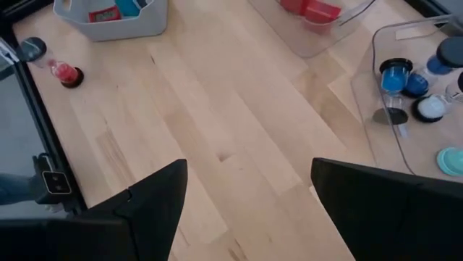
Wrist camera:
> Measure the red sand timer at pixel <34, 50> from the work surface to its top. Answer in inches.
Approx. 4.2 inches
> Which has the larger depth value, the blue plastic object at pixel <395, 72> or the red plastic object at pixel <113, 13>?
The red plastic object
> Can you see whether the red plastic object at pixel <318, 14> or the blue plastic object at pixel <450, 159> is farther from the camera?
The red plastic object
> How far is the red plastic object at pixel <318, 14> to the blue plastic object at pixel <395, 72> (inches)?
Approx. 6.4 inches
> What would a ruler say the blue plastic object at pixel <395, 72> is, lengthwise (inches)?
Approx. 2.2 inches
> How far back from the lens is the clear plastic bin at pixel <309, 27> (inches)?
Approx. 18.1 inches
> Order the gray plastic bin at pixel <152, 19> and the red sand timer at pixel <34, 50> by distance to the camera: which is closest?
The red sand timer
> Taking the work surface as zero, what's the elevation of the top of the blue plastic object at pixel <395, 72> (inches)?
Approx. 1.7 inches
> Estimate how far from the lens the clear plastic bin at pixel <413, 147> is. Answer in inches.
Approx. 15.0 inches
